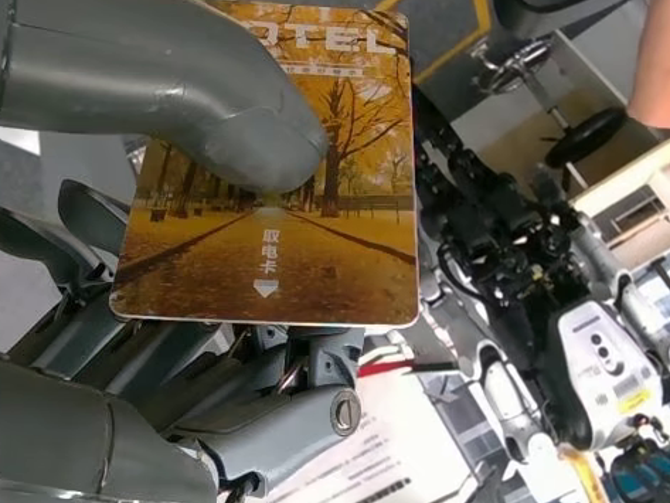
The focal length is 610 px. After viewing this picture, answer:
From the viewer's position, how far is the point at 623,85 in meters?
2.586

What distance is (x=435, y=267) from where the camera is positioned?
1992 millimetres

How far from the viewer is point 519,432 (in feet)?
5.837

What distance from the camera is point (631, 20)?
9.600 feet

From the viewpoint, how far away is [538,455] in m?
1.774
